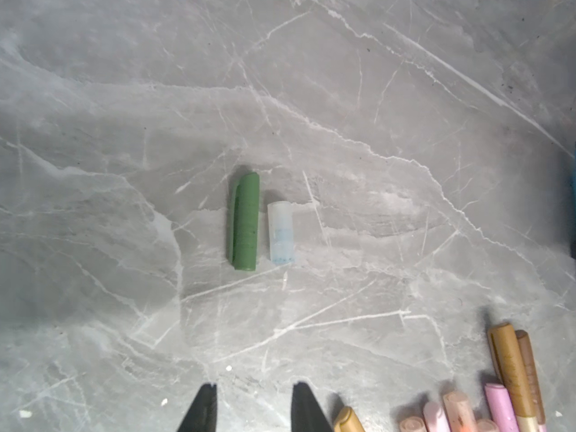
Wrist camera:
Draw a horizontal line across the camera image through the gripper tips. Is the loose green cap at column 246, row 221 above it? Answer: Yes.
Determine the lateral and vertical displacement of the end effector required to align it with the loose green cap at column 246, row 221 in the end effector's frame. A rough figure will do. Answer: Adjust 0 cm to the left and 1 cm up.
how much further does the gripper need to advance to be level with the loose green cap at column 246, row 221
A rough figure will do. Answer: 11 cm forward.
